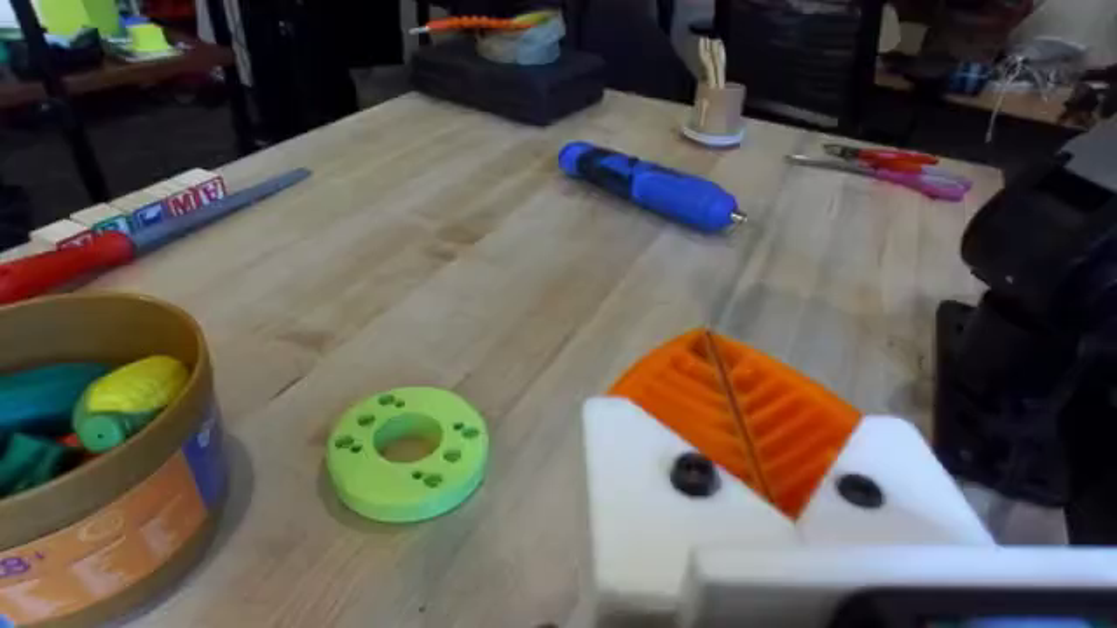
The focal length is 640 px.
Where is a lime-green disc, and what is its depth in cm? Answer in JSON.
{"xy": [397, 491], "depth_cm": 32.8}
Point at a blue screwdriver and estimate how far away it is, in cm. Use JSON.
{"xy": [688, 199], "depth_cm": 60.0}
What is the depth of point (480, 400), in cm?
41.2
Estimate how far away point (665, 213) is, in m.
0.62
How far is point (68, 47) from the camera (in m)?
1.23
